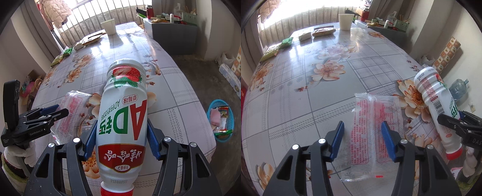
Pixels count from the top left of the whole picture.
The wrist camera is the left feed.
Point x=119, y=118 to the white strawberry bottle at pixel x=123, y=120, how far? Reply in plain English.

Point x=119, y=118 and the white strawberry bottle at pixel x=123, y=120 sit about 4 millimetres from each other.

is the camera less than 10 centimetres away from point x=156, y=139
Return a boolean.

true

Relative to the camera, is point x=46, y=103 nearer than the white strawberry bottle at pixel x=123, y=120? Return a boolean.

false

